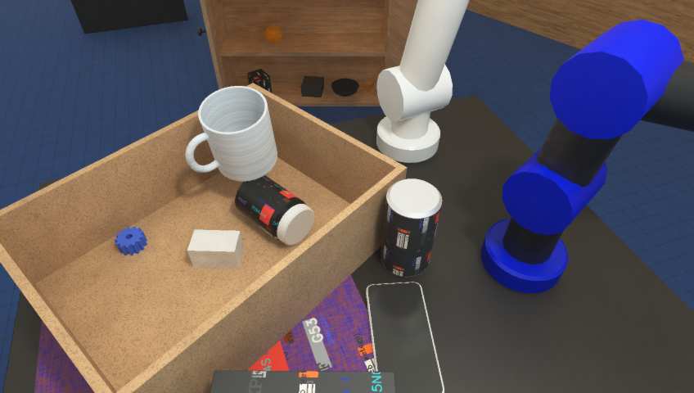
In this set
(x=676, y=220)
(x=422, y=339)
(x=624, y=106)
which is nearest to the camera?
(x=624, y=106)

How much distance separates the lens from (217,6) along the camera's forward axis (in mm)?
1877

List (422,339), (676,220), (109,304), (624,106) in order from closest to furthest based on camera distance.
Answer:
(624,106) < (422,339) < (109,304) < (676,220)

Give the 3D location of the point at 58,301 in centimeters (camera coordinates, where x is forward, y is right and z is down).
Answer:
(57.2, -36.0, 13.1)

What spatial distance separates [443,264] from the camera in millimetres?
620

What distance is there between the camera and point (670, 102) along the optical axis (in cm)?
40.8

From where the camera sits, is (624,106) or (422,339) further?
(422,339)

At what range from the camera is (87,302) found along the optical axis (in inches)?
22.49

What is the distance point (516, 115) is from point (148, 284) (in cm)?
186.1

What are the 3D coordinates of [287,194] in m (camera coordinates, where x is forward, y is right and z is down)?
(0.623, -0.081, -0.003)

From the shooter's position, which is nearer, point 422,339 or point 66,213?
point 422,339

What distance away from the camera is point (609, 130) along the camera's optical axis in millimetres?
402

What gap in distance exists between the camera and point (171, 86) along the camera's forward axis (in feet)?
7.300

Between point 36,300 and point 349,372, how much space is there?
306mm

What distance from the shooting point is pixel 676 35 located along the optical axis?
2186 millimetres

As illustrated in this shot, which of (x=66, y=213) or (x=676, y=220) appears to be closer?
(x=66, y=213)

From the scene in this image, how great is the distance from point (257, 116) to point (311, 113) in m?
1.449

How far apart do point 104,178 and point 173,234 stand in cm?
11.7

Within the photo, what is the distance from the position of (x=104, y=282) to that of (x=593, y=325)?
616 millimetres

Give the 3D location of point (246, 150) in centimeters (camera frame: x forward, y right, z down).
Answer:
(59.0, -12.9, -6.0)

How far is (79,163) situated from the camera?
71.52 inches

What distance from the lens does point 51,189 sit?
1.792 feet

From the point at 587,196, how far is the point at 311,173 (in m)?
0.394
